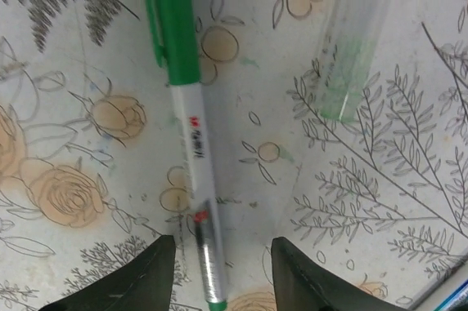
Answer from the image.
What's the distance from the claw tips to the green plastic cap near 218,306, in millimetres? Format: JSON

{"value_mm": 33}

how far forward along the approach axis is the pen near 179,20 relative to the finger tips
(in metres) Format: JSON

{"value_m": 0.030}

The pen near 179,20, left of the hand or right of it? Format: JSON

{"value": "left"}

